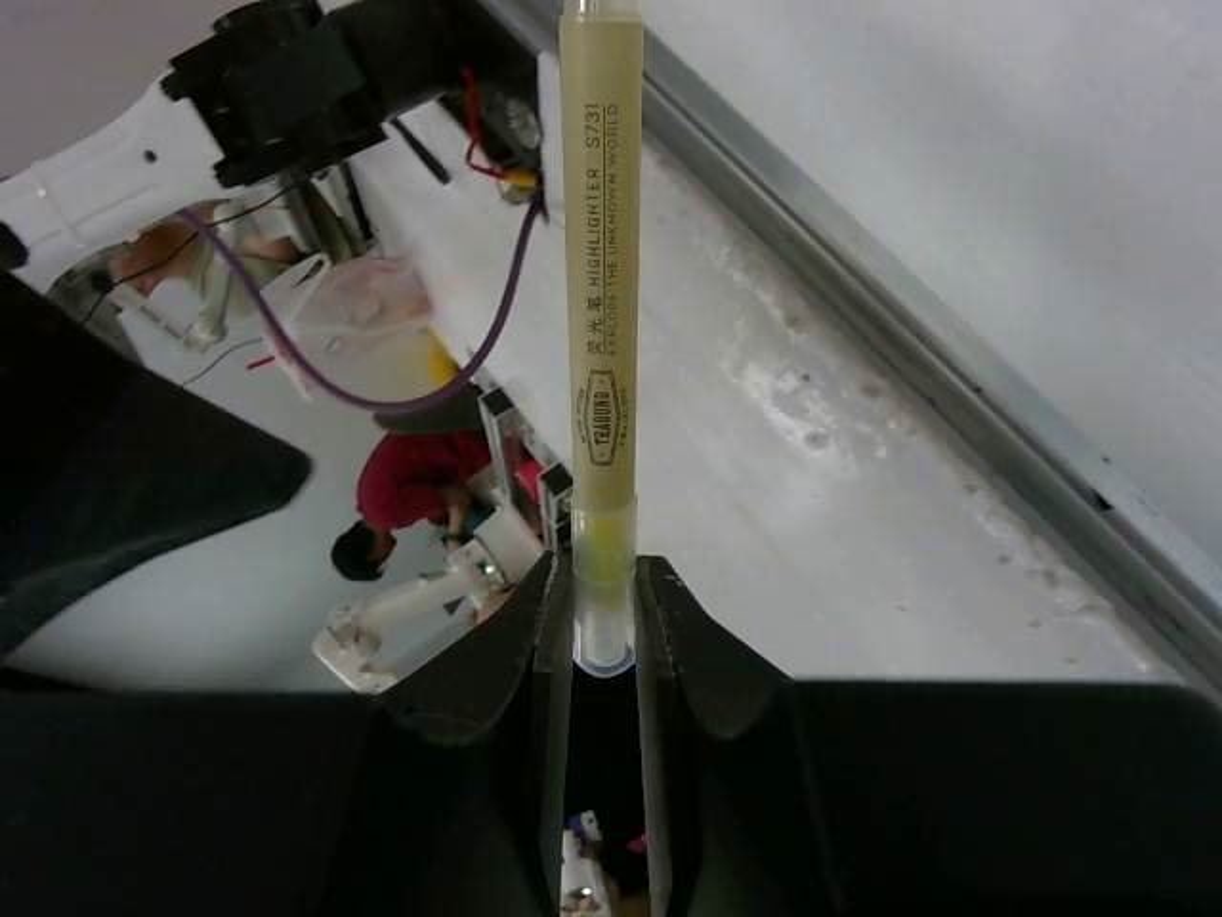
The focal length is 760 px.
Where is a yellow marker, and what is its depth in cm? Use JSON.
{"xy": [600, 29], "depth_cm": 9.7}
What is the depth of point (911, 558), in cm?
34.7
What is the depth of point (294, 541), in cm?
221.3
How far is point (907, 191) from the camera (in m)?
0.237
